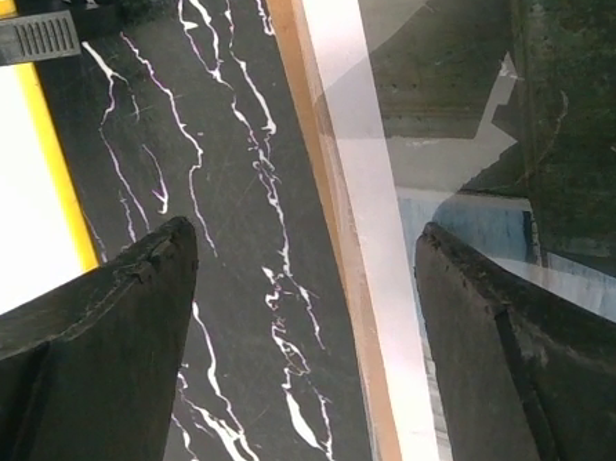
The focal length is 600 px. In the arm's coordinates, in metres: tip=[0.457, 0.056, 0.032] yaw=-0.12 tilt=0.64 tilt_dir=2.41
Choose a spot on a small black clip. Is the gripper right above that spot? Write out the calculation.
Small black clip: at (22, 37)
Where the gripper would land: (341, 195)
Offset right in the image ≈ -0.085 m
Offset up in the image ≈ 0.037 m
Image right, in the arm's axes = (cos(yaw), sin(yaw)) = (cos(-0.12), sin(-0.12)) = (0.993, -0.120)
Image up, in the arm's axes = (-sin(yaw), cos(yaw)) = (0.120, 0.993)
Move = offset right × image right + offset up × image up = -0.085 × (0.993, -0.120) + 0.037 × (0.120, 0.993) = (-0.080, 0.047) m
New position = tip + move = (0.457, 0.056) + (-0.080, 0.047) = (0.377, 0.103) m
Distance to move = √((-0.080)² + 0.047²) = 0.093 m
Lined up (within 0.02 m)? 0.093 ≥ 0.02, so no
